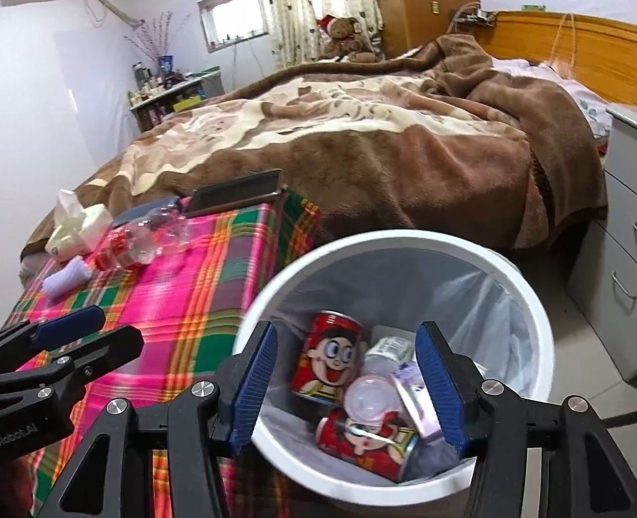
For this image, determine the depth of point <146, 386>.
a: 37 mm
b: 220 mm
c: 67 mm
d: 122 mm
b: 220 mm
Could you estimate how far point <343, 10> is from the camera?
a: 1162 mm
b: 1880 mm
b: 1880 mm
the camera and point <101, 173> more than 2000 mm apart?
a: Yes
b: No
b: No
